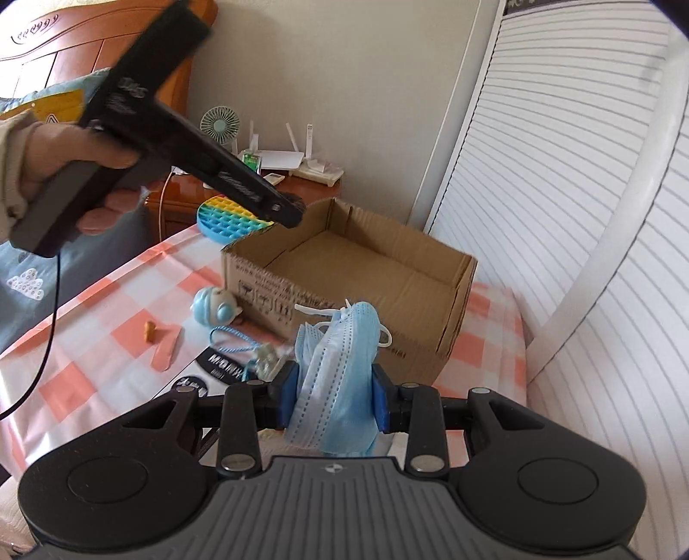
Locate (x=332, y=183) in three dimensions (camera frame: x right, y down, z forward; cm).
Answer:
(-0.1, -32.4, 89.3)

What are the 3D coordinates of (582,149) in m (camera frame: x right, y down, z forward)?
(0.409, -0.240, 0.364)

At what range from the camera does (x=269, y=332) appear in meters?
0.356

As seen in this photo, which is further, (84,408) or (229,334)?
(229,334)

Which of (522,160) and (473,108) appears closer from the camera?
(522,160)

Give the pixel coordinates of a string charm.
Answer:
[258, 353]

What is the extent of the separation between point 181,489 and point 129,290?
39.2cm

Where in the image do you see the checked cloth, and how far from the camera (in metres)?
(107, 310), 0.323 metres

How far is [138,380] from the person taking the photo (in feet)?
0.886

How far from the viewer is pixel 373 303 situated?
41.3 cm

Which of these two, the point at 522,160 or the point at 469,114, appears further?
the point at 469,114

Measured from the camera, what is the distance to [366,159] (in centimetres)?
100.4

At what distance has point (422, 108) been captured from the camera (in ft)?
2.884

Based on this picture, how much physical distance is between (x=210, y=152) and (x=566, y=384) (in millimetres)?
454

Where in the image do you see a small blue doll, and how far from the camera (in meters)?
[215,308], 0.319 meters

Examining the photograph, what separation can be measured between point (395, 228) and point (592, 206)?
0.324m

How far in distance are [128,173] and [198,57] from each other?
995 mm

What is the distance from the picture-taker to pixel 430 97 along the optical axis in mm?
850

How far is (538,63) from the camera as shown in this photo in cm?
45.8

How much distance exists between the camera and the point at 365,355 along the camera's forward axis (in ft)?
0.413
